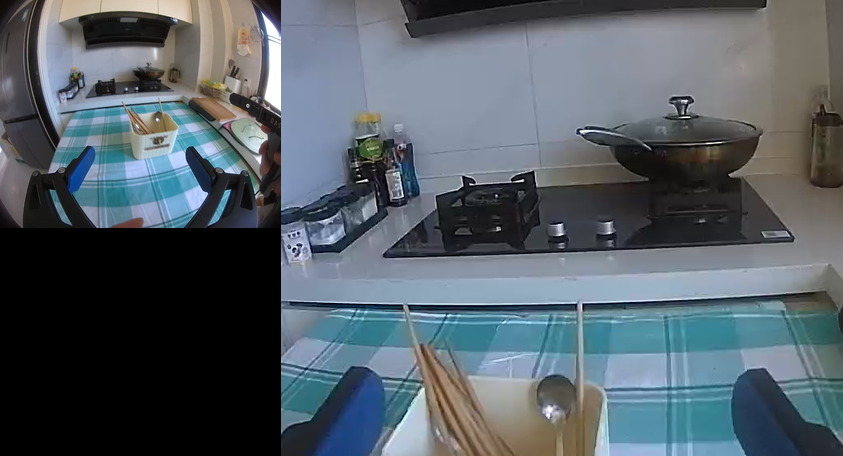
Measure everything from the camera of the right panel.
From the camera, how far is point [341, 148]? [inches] 46.3
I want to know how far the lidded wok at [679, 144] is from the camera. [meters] 0.853
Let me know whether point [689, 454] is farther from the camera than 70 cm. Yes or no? No.
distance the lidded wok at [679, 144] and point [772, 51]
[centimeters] 53.2
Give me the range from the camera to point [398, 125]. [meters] 1.316
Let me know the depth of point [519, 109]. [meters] 1.274
